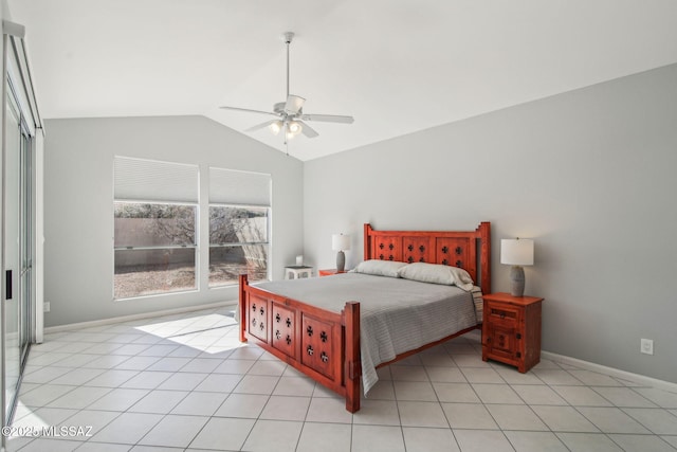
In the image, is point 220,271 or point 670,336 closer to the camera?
point 670,336

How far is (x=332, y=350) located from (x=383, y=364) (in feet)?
1.36

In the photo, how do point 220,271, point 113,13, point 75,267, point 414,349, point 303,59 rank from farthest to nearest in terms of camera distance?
point 220,271 → point 75,267 → point 303,59 → point 414,349 → point 113,13

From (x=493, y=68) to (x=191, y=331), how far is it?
446 centimetres

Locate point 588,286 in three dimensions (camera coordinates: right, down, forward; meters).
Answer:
(2.35, 0.57, 3.12)

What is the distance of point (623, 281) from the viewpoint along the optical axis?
9.63ft

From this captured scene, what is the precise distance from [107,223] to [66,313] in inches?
48.4

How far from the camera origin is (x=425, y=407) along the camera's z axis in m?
2.48

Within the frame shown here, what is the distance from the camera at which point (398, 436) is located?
2.13 m

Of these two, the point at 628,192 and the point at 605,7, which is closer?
the point at 605,7

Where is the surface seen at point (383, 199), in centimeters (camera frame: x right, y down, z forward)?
(68, -40, 505)

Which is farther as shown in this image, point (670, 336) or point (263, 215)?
point (263, 215)

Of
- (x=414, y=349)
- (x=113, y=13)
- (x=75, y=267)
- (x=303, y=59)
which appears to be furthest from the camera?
(x=75, y=267)

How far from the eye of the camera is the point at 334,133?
5.15 meters

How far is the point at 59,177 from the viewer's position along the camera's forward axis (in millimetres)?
4219

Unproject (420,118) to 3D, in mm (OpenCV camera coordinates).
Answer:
(1040, -1369, 4223)

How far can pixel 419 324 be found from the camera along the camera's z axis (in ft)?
9.71

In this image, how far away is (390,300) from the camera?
3.02 metres

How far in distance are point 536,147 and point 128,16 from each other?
12.4ft

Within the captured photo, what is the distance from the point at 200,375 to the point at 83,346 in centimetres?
171

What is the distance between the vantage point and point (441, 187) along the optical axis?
170 inches

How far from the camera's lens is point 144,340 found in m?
3.90

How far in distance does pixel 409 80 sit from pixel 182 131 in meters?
3.57
